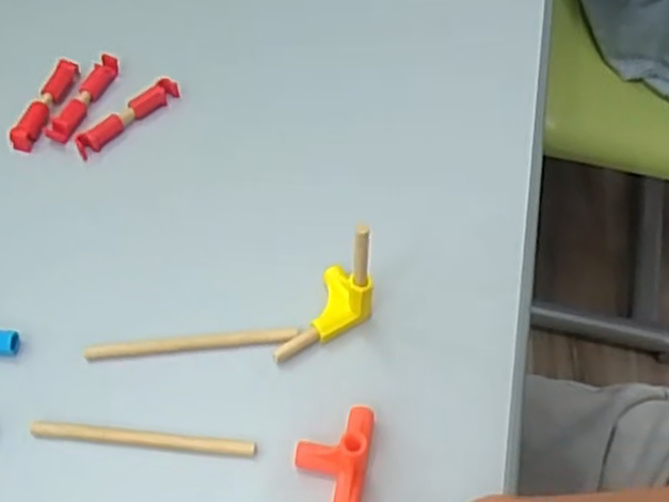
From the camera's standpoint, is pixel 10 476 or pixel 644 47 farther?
pixel 644 47

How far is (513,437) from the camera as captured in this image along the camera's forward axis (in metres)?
0.301

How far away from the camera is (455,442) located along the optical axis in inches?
11.72

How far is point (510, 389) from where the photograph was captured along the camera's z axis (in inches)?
12.32

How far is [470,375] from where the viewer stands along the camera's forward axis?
0.313 metres

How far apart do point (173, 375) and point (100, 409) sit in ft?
0.101

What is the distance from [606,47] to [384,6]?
0.432 metres

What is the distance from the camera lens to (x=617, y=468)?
44.9 centimetres

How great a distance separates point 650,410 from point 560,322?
1.896 feet

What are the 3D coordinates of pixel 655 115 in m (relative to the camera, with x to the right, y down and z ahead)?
(0.324, -0.137, 0.812)

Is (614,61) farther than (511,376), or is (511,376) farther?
(614,61)

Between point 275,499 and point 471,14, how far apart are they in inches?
12.39

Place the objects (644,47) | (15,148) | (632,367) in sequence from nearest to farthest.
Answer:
1. (15,148)
2. (644,47)
3. (632,367)

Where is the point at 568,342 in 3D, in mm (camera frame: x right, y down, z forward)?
(314, 123, 1073)

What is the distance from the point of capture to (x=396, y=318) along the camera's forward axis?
0.329m

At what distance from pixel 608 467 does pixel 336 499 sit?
236 mm

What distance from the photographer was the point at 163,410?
303 mm

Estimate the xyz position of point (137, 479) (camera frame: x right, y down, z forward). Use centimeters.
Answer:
(-7.3, 8.4, 28.7)

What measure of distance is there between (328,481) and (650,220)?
1.088 meters

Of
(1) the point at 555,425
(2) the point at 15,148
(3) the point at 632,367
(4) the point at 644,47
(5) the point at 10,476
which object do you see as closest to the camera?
(5) the point at 10,476

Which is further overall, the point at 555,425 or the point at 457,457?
the point at 555,425

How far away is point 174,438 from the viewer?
11.47 inches

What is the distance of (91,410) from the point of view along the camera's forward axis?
11.87 inches
